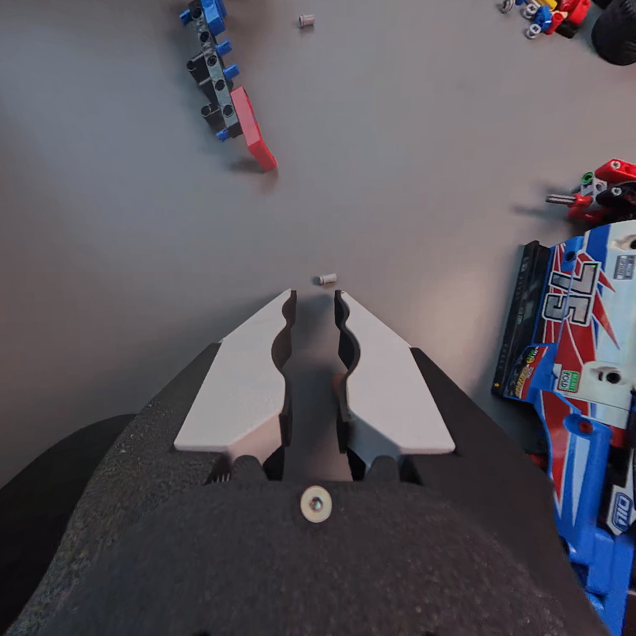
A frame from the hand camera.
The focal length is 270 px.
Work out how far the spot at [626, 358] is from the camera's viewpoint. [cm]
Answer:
11.4
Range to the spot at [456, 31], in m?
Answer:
0.186
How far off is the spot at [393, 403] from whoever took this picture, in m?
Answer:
0.074
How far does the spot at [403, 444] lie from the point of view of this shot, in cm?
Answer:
6.4
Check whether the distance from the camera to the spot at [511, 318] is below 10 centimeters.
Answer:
no
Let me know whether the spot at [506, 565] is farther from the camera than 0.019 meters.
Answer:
yes
